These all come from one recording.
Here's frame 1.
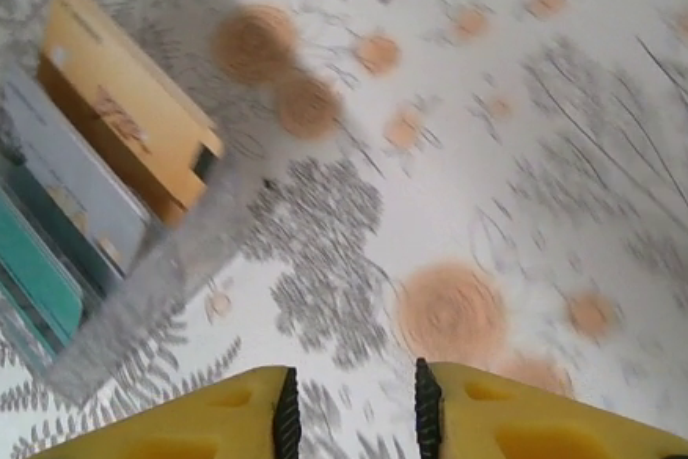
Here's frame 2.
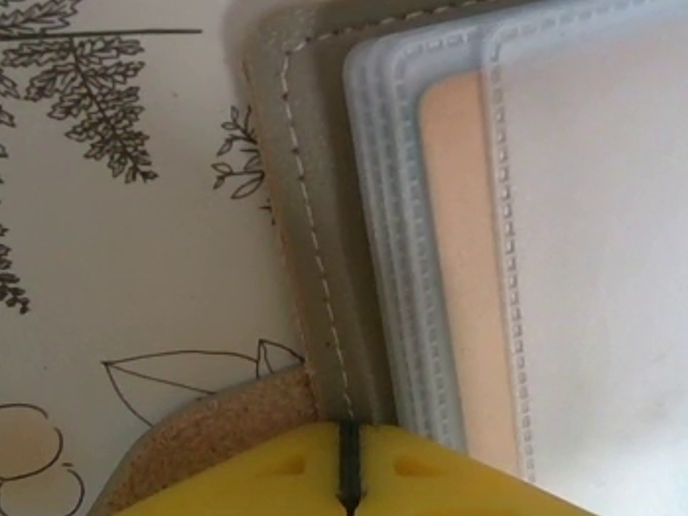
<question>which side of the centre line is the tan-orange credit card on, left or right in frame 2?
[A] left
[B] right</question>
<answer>B</answer>
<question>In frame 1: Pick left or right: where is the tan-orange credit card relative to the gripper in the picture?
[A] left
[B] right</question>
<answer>A</answer>
